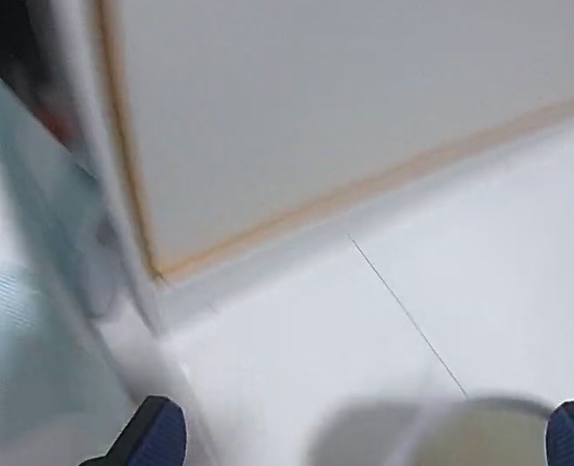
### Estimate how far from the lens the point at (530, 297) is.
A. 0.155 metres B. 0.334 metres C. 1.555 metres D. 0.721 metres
D. 0.721 metres

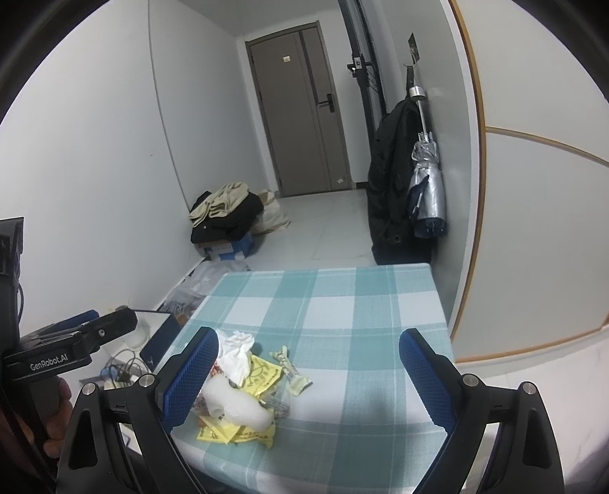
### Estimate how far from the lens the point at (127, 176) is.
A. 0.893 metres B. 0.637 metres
A. 0.893 metres

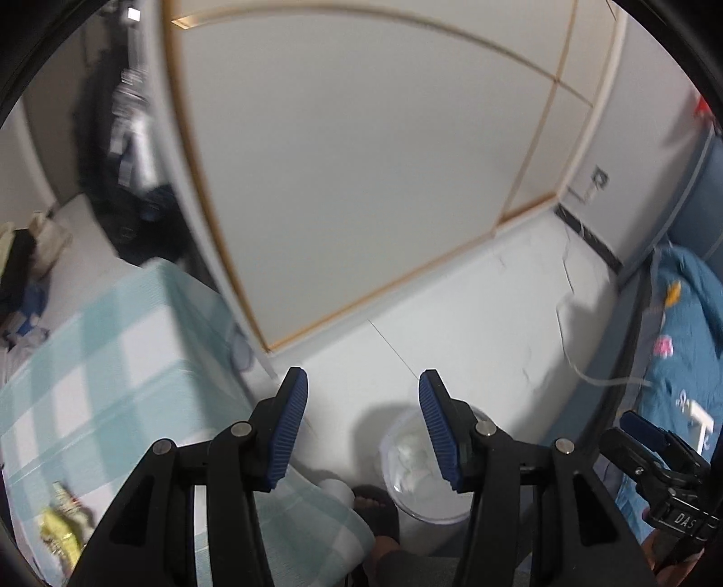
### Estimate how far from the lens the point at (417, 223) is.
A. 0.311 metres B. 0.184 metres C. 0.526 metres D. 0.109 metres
C. 0.526 metres

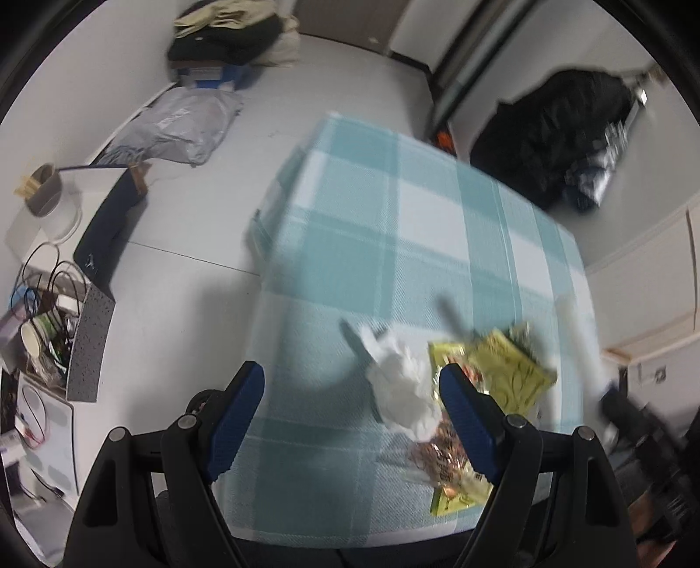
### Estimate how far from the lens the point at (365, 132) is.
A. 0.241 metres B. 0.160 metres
A. 0.241 metres

